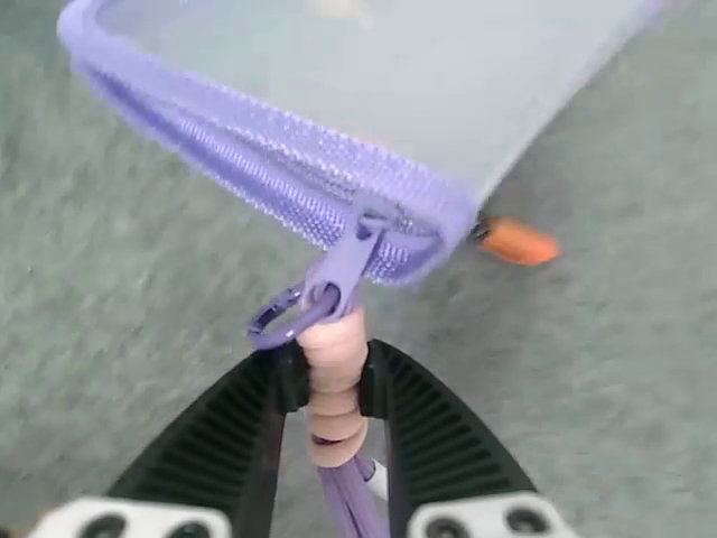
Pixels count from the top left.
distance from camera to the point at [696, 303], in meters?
0.317
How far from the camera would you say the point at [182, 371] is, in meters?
0.232
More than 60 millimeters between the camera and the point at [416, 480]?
yes
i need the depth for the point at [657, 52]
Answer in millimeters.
282
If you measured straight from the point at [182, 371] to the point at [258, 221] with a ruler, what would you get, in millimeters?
77
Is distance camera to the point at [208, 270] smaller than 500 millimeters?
yes
